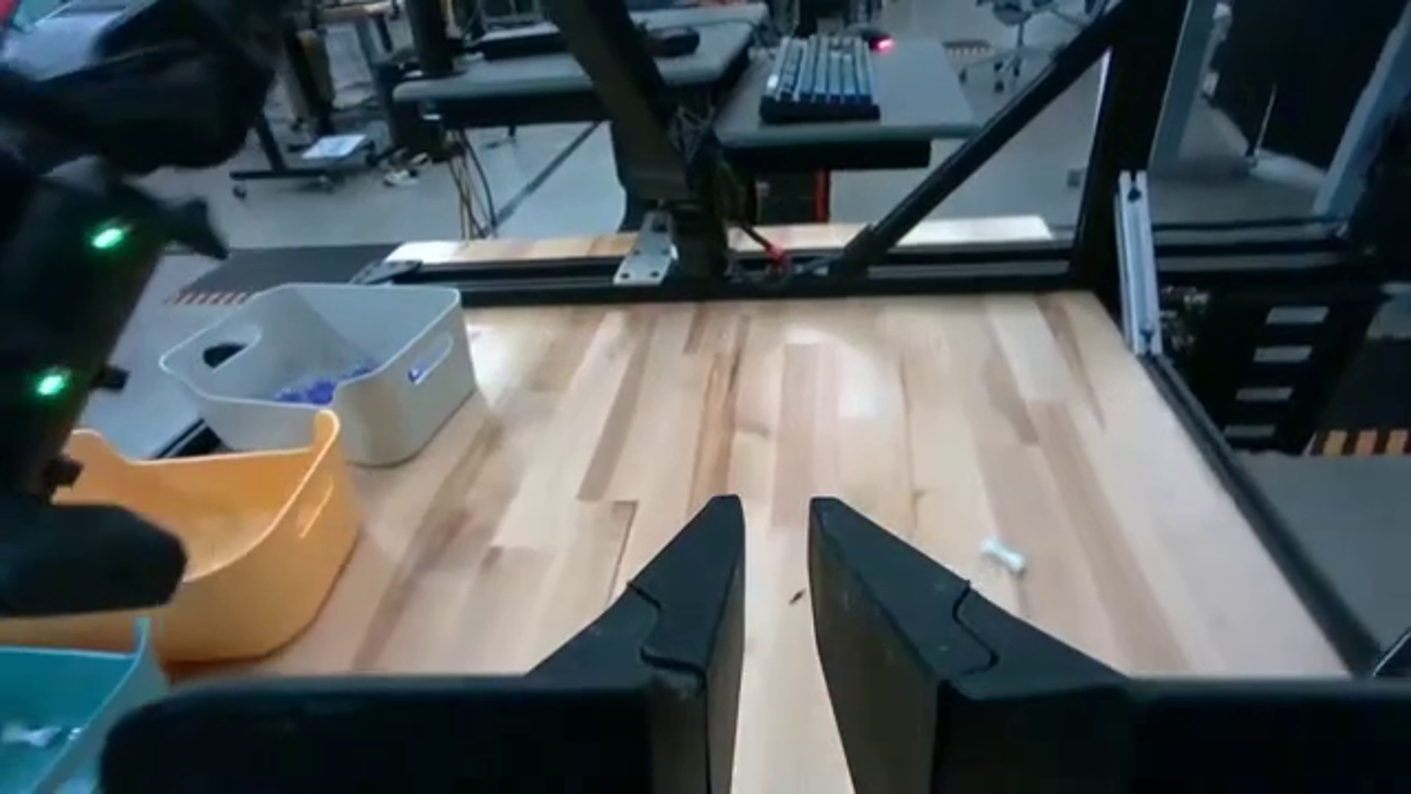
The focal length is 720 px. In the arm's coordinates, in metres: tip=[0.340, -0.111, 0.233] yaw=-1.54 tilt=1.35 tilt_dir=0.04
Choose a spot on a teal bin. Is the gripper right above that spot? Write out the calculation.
Teal bin: pixel (71, 691)
Going straight down, the gripper lands: below the picture
Error right in the picture: about -0.336 m
Error up in the picture: about 0.135 m
Picture right, in the arm's axes = (cos(yaw), sin(yaw)) = (cos(-1.54), sin(-1.54)) = (0.031, -1.000)
Picture up, in the arm's axes = (-sin(yaw), cos(yaw)) = (1.000, 0.031)
Move = error right * picture right + error up * picture up = -0.336 * (0.031, -1.000) + 0.135 * (1.000, 0.031) = (0.125, 0.340) m
Goal = tip + move = (0.340, -0.111) + (0.125, 0.340) = (0.465, 0.229) m
Distance to move = sqrt(0.125^2 + 0.340^2) = 0.362 m
Lined up (within 0.02 m)? 0.362 >= 0.02, so no
